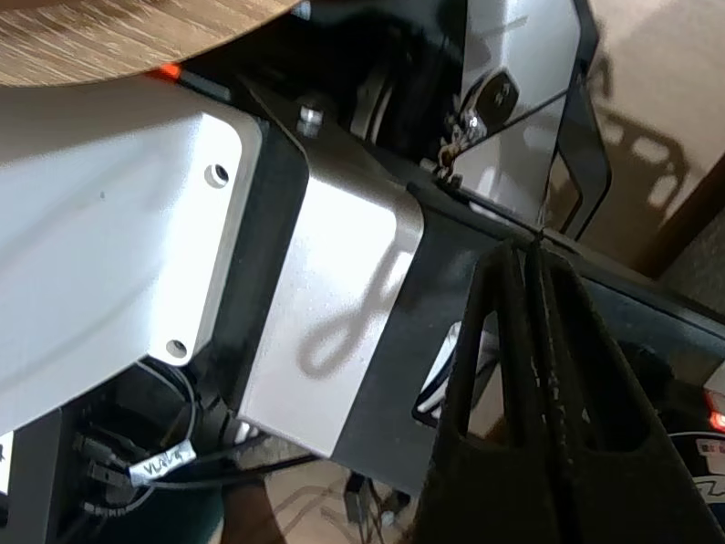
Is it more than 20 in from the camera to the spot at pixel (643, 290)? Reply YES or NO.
NO
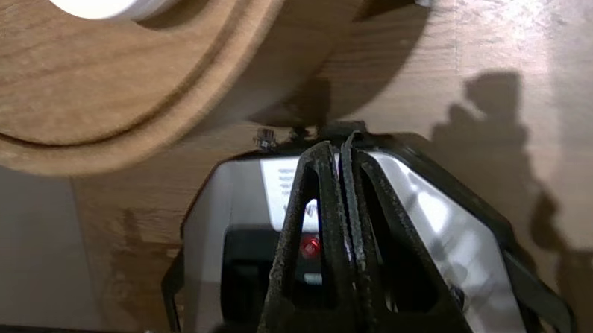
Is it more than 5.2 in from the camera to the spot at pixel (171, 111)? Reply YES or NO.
YES
